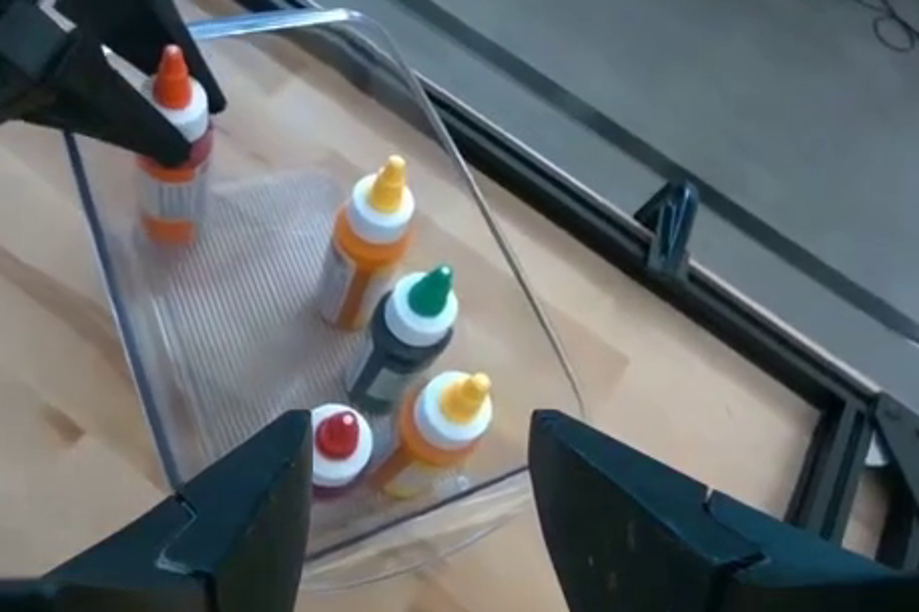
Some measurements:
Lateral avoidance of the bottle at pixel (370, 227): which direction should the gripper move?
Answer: Right
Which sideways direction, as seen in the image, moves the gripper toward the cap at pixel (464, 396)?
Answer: Right
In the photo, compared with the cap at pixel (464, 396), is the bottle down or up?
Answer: Up
